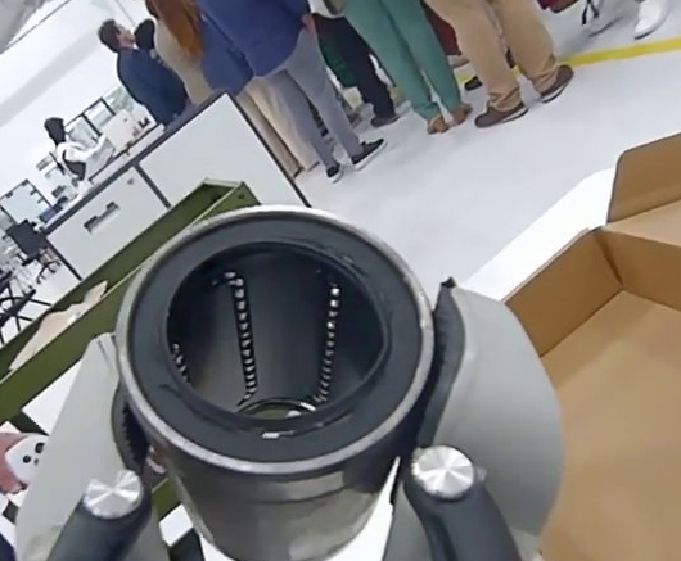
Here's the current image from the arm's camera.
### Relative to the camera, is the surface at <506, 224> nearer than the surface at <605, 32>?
Yep

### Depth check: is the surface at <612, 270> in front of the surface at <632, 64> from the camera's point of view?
Yep

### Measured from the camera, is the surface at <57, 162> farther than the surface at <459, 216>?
Yep

